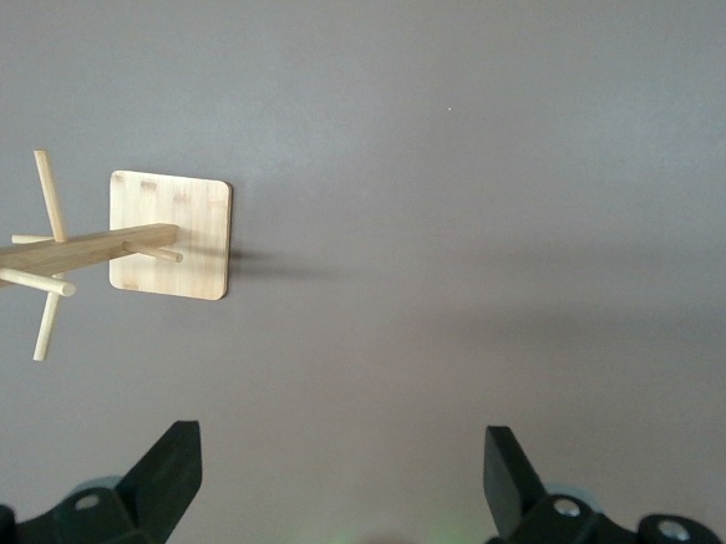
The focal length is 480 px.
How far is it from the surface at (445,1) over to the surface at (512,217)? About 27.8 centimeters.
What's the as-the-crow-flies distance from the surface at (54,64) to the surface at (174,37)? 16.6 centimeters or so.
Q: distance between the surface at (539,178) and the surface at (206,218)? Close to 43.7 centimeters.
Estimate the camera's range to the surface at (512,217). Close to 62.0 centimeters.
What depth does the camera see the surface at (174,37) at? Looks like 61.4 centimeters.
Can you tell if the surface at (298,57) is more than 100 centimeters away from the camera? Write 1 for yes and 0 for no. 0
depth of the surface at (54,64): It's roughly 63.1 centimeters from the lens.
